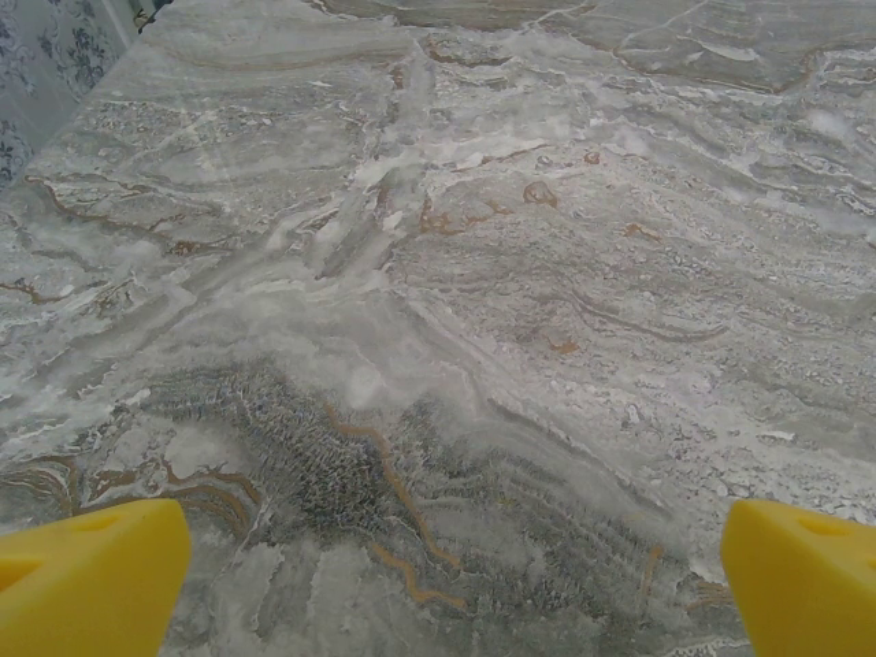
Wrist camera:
how far do my fingers have to go to hit the small whitish blotch at (537,192), each way
Report lengths in millimeters.
35 to the right, then 27 up, then 157 forward

